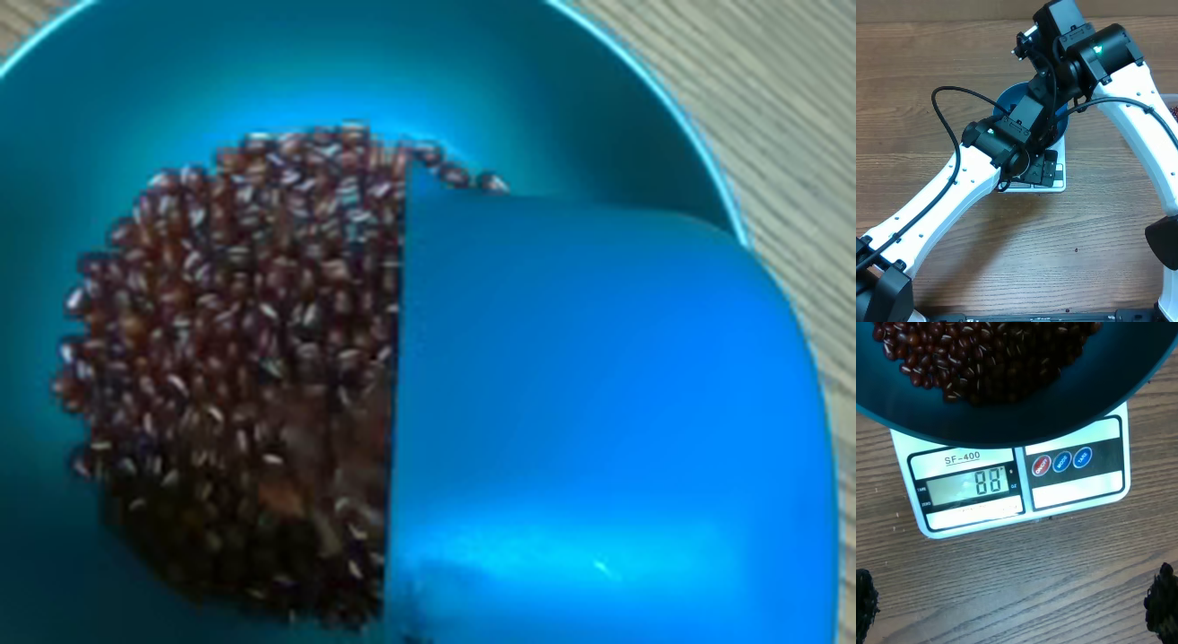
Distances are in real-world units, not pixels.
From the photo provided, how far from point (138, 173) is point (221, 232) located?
0.077ft

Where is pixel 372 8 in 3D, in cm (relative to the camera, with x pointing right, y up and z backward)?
(-1.2, 6.5, -23.3)

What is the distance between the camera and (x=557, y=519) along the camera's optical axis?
10.2cm

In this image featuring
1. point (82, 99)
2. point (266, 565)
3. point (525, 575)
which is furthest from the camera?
point (266, 565)

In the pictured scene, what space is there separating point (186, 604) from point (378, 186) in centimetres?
10.8

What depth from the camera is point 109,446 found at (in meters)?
0.27

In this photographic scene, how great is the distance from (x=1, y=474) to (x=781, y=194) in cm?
21.7

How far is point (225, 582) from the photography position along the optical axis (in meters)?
0.27

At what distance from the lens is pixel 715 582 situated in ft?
0.34

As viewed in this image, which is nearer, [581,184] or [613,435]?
[613,435]

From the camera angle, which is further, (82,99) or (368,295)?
(368,295)

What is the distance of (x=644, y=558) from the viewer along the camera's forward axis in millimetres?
102

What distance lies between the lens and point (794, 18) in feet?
1.05

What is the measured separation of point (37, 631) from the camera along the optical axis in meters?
0.23

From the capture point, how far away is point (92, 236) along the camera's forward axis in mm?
262

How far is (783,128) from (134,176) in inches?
7.05

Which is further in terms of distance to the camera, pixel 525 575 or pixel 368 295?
pixel 368 295

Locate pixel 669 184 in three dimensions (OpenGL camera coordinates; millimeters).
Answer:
(47, 27, -221)

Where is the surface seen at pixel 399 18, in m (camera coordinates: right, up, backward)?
(-0.006, 0.063, -0.236)

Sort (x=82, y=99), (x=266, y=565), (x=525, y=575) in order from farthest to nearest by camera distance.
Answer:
(x=266, y=565), (x=82, y=99), (x=525, y=575)

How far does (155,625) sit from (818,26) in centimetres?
23.8

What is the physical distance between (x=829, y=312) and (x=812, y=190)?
3.5 centimetres

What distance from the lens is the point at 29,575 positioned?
0.24m
